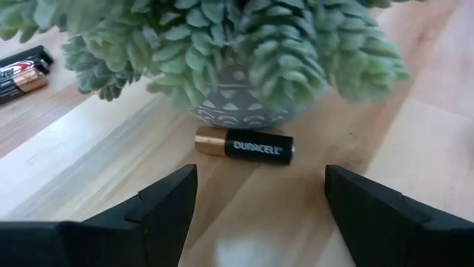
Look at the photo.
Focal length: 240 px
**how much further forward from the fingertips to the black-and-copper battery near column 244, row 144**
7 mm

